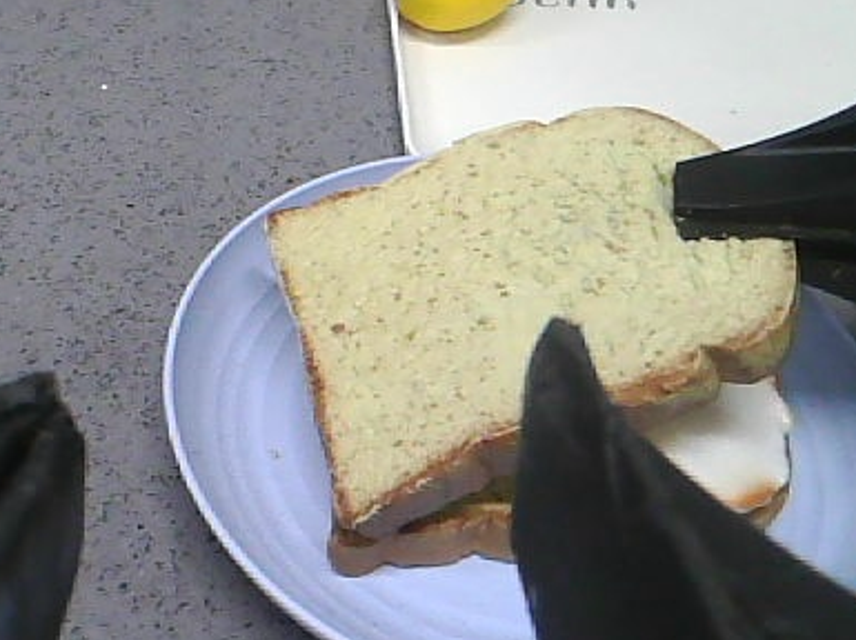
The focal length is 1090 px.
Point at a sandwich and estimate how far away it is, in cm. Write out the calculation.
Location: (425, 278)
Edge pixels: (309, 378), (797, 289)
Span in pixels = √((797 - 309)² + (378 - 289)²) = 496 px
Real span ≈ 13.7 cm
Distance = focal length × real span / span in pixels = 1090 × 13.7 / 496 = 30.1 cm
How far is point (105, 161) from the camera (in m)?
0.468
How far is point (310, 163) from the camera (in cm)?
47.3
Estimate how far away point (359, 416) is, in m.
0.308
